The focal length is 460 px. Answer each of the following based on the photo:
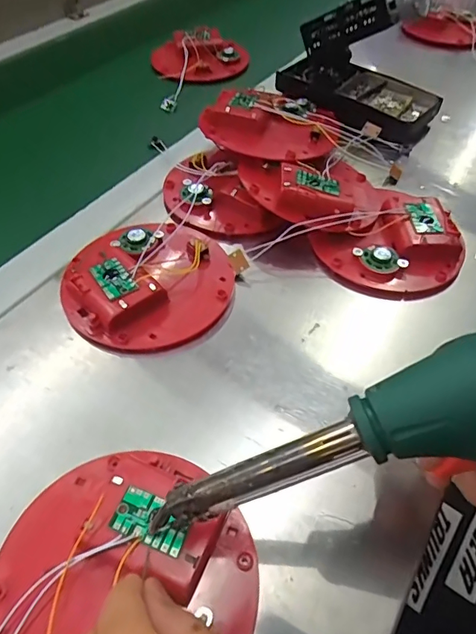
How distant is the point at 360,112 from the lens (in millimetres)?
467

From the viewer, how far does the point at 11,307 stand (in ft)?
1.094

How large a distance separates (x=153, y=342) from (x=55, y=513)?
115mm

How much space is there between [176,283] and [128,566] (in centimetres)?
18.2

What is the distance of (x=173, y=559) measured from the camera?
206mm

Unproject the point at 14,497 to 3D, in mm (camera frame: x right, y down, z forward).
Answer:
(-122, 99, 251)

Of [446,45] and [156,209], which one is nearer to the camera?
[156,209]

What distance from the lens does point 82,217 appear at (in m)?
0.393

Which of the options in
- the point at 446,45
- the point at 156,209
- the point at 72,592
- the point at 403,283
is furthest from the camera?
the point at 446,45

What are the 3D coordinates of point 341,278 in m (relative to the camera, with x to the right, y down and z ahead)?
(0.078, -0.029, 0.349)

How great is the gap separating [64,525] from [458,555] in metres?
0.261

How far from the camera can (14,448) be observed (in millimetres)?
263

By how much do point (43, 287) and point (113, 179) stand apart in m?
0.249

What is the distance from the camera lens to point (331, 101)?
491 mm

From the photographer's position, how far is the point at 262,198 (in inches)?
14.17

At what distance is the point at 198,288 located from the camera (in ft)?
1.088

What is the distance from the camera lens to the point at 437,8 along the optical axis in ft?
2.134

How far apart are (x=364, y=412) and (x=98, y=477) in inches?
5.85

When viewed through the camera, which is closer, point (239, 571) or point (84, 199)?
point (239, 571)

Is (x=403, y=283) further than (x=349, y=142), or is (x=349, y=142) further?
(x=349, y=142)

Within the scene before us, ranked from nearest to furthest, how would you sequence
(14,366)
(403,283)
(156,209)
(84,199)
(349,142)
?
(14,366)
(403,283)
(156,209)
(349,142)
(84,199)

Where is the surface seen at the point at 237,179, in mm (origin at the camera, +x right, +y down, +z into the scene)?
(-1, -115, 386)

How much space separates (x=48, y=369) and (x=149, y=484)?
112mm
